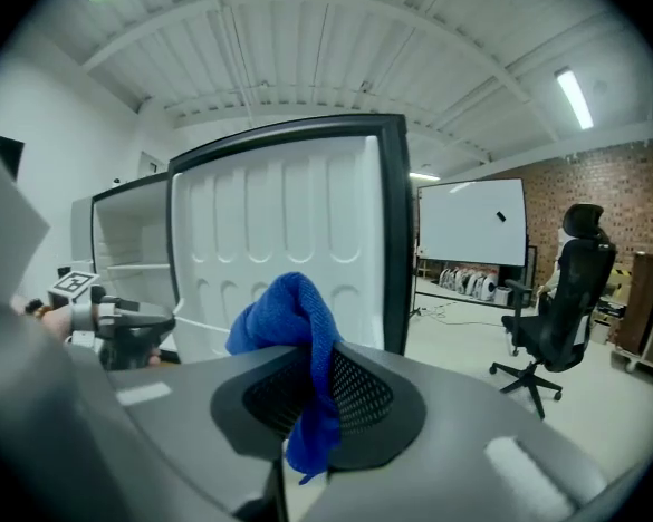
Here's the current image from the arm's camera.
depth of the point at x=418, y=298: 2.862 m.
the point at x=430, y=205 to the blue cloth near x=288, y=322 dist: 2.236 m.
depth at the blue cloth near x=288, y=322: 0.093 m.
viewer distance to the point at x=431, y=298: 2.739 m.
